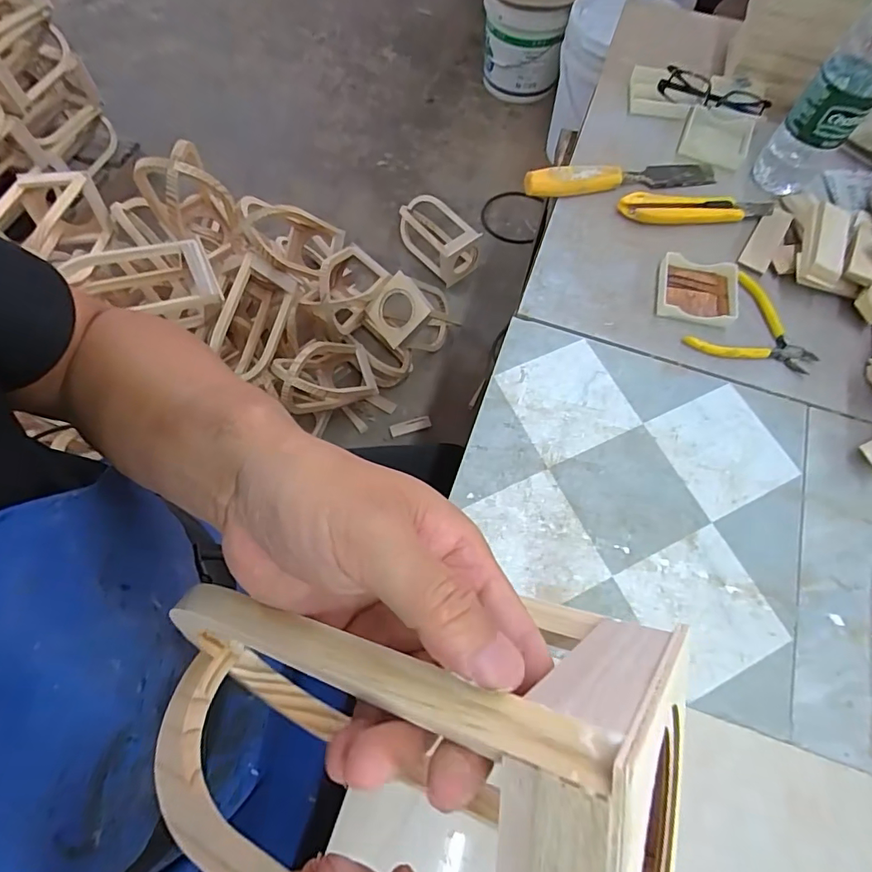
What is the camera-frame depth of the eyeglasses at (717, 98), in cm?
61.8
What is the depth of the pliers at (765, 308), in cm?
49.8
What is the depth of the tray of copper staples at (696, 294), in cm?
52.0
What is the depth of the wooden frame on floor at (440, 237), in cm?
141.4
